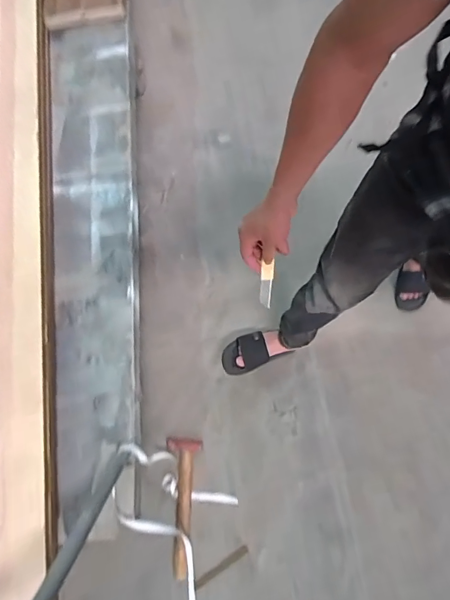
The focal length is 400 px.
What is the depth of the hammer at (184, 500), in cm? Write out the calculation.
Edges: (184, 437), (184, 579)
Real size across the view ~ 42.5 cm
Size in pixels = 579 - 437 = 142 px
Distance from the camera = focal length * real size / size in pixels = 400 * 42.5 / 142 = 119.7 cm
